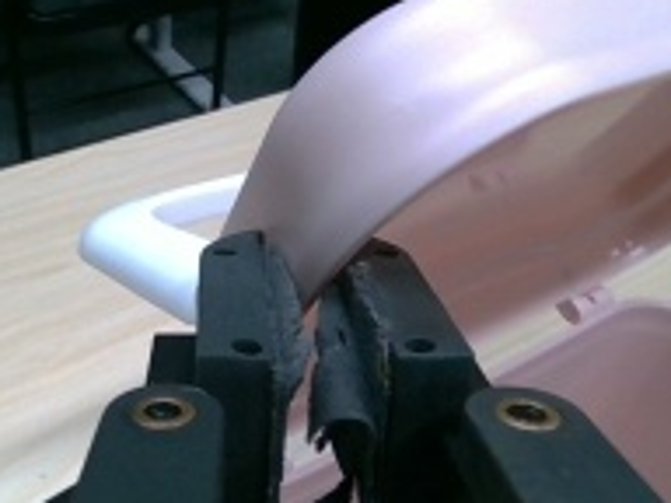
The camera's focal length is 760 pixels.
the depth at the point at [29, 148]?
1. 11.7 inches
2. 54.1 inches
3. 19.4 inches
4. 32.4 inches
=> 2
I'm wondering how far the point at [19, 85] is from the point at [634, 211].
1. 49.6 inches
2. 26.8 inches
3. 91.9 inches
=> 1
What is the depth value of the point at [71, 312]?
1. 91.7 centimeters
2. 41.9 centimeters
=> 2
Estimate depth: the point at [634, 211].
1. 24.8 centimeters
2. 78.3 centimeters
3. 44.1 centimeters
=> 1
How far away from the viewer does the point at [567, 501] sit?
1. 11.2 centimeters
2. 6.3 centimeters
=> 2
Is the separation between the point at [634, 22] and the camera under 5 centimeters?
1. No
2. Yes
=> 1
